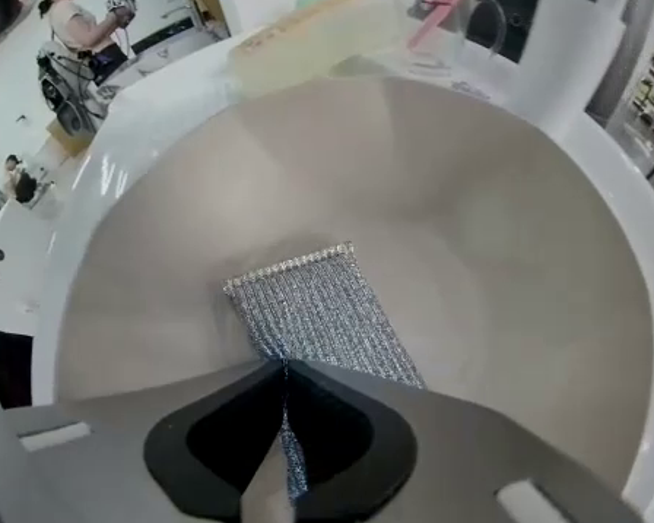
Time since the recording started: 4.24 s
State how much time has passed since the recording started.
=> 4.24 s
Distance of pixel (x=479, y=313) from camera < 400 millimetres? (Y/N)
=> Y
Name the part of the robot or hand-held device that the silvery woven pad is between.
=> the black gripper fingertips
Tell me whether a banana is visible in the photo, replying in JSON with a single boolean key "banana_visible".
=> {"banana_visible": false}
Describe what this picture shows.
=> A gripper with black fingertips holds a silvery woven scrubbing pad inside a white-rimmed basin, with people and equipment in the background.
